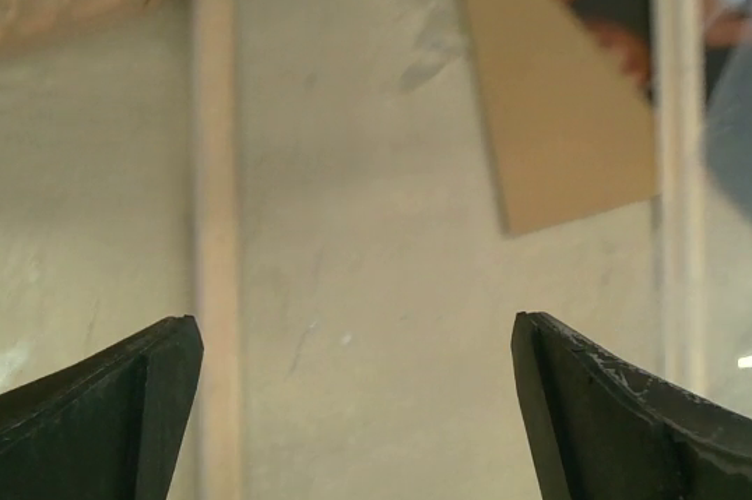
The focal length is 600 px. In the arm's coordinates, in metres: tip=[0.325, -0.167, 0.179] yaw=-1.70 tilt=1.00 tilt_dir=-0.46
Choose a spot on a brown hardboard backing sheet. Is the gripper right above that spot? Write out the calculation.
Brown hardboard backing sheet: pixel (570, 138)
Where the gripper would land: (223, 302)
Gap right in the image ≈ 0.217 m
Gap up in the image ≈ 0.102 m
Image right, in the arm's axes = (cos(yaw), sin(yaw)) = (cos(-1.70), sin(-1.70)) = (-0.129, -0.992)
Image up, in the arm's axes = (-sin(yaw), cos(yaw)) = (0.992, -0.129)
Move = gap right * image right + gap up * image up = 0.217 * (-0.129, -0.992) + 0.102 * (0.992, -0.129) = (0.073, -0.228) m
Target = tip + move = (0.325, -0.167) + (0.073, -0.228) = (0.398, -0.395) m
Distance to move = sqrt(0.073^2 + (-0.228)^2) = 0.239 m
Lined up (within 0.02 m)? 0.239 >= 0.02, so no
